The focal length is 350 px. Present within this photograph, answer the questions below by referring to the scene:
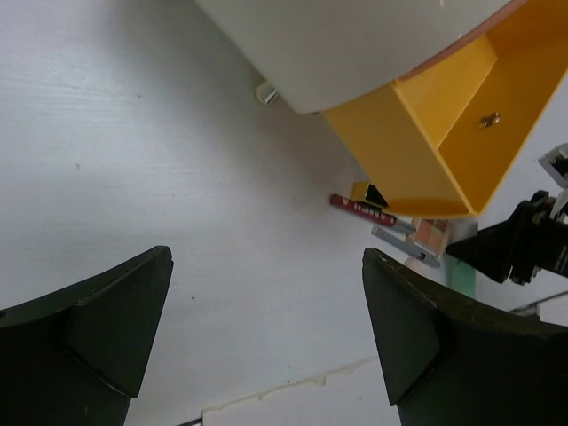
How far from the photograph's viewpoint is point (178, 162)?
0.303m

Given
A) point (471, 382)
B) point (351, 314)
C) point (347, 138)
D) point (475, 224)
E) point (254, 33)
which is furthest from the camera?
point (475, 224)

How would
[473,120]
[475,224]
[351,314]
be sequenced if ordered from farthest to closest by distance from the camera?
[475,224]
[351,314]
[473,120]

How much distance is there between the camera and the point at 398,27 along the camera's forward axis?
0.158 meters

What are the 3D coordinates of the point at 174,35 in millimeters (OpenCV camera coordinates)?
(-87, -154, 293)

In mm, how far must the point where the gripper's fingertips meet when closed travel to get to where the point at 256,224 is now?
194

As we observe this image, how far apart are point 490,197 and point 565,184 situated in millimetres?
204

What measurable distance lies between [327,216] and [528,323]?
31.4 centimetres

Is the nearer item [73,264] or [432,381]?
[432,381]

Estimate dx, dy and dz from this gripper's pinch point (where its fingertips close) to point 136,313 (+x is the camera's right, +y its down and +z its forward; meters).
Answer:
(-0.041, 0.015, -0.035)

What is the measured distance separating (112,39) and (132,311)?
0.247 metres

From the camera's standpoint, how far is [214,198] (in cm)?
32.0

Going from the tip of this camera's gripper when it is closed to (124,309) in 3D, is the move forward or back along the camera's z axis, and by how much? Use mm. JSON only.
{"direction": "back", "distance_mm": 43}

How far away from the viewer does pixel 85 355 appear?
0.281ft

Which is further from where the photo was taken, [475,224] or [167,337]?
[475,224]

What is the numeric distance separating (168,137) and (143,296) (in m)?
0.206

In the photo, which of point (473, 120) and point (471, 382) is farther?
point (473, 120)

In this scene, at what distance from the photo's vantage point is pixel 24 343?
0.215ft

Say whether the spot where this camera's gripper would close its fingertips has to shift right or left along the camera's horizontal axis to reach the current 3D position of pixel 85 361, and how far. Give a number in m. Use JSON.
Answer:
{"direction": "left", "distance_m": 0.042}

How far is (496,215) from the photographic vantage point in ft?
1.775

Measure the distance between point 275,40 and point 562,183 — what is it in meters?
0.345

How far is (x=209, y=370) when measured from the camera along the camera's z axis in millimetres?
329

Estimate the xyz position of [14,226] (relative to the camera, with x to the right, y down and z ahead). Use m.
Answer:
(-0.190, 0.007, 0.249)

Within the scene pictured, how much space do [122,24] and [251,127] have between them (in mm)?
133

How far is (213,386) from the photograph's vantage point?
13.07 inches

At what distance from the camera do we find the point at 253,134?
33.4 cm

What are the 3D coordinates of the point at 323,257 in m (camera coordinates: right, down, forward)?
(0.051, 0.046, 0.384)
